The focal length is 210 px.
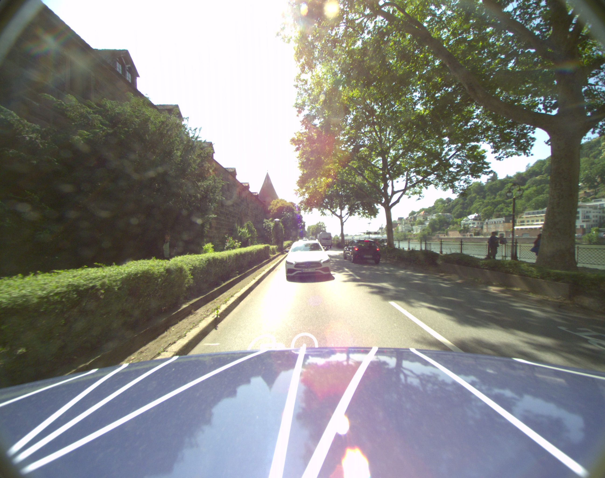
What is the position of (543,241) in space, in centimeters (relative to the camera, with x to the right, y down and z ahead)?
(812, 1, 721)

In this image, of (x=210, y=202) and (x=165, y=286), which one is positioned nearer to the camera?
(x=165, y=286)

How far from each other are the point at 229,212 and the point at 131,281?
73.8ft

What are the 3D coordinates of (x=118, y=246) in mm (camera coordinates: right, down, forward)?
(-7196, 197, 8265)

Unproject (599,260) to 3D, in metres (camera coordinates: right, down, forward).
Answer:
(12.47, 0.81, 8.97)

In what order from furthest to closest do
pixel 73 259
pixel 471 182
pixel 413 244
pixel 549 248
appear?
pixel 413 244 → pixel 471 182 → pixel 73 259 → pixel 549 248

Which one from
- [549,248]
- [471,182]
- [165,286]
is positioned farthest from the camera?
[471,182]

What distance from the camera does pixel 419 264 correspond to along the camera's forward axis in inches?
439

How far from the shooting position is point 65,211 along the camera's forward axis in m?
6.60

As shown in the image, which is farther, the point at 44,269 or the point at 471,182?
the point at 471,182

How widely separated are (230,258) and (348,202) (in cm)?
3945

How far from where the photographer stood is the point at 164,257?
787 centimetres

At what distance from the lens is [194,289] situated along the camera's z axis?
462cm

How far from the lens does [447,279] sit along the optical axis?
845 centimetres

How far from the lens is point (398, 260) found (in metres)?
13.7

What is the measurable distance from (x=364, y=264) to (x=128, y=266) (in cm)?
1187

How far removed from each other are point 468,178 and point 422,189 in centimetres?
503

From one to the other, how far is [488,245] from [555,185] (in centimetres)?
803

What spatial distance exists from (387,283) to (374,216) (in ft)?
125

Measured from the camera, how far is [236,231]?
22940mm

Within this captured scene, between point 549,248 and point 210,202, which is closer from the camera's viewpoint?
point 549,248

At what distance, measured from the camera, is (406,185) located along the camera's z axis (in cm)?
2237

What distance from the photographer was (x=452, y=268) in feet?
28.4
